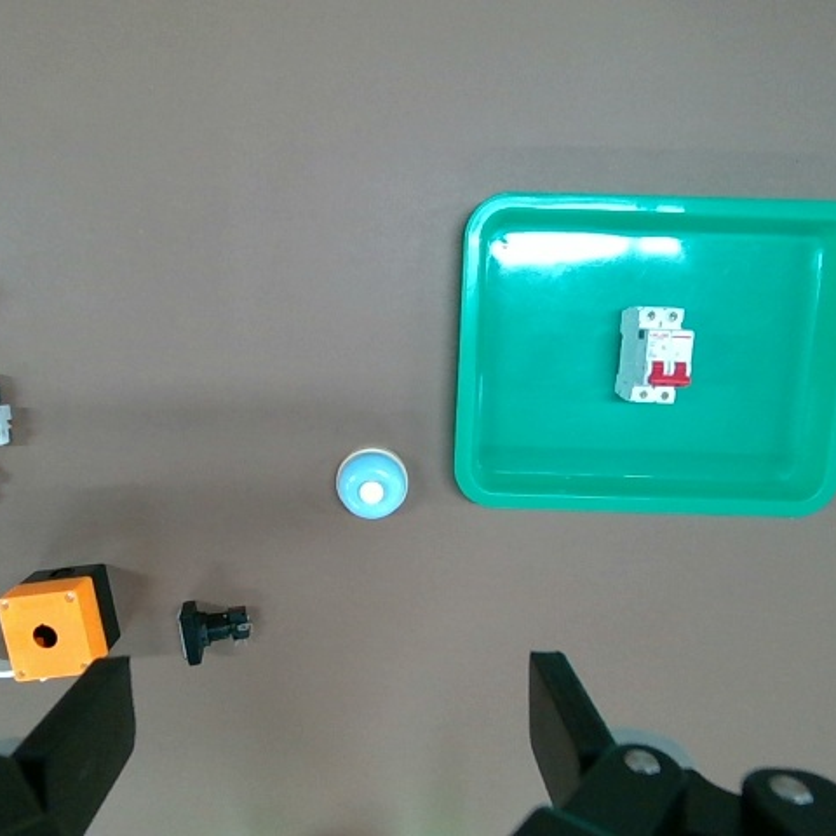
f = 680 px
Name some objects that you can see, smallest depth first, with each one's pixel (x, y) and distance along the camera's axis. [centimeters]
1. white circuit breaker: [657, 350], 52.3 cm
2. black plastic part: [199, 629], 61.3 cm
3. black plastic part: [98, 573], 62.2 cm

